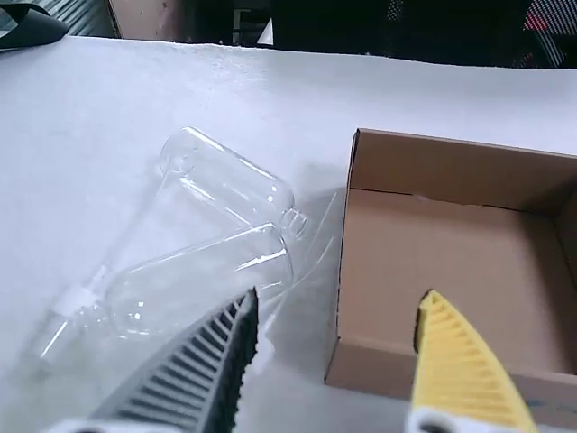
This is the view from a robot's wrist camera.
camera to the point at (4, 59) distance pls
392 millimeters
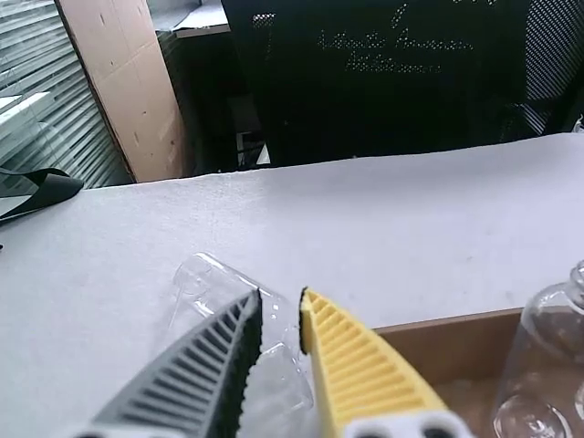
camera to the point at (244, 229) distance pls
379 millimeters
